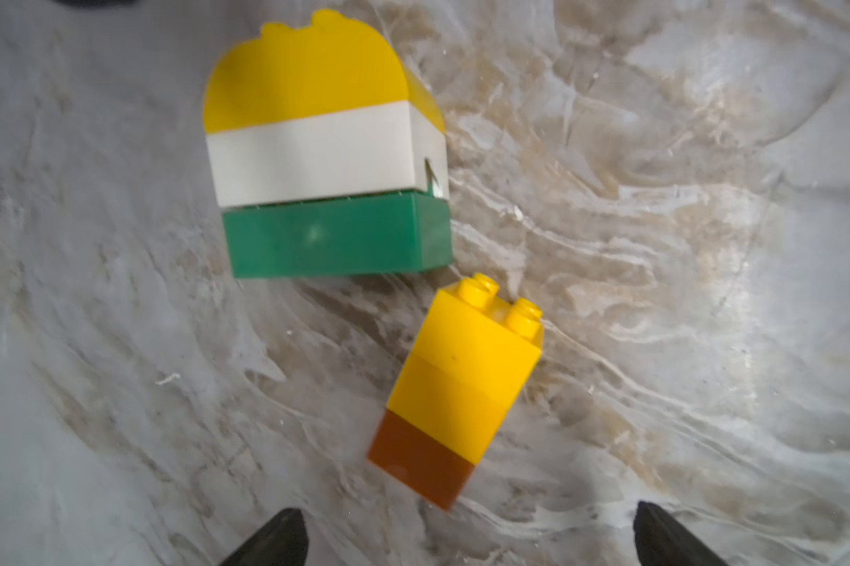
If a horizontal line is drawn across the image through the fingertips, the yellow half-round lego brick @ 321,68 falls above it.
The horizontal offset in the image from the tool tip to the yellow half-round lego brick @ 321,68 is 4cm left.
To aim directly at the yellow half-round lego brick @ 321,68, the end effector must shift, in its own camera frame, up.
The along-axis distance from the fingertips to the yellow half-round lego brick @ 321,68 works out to 5cm.
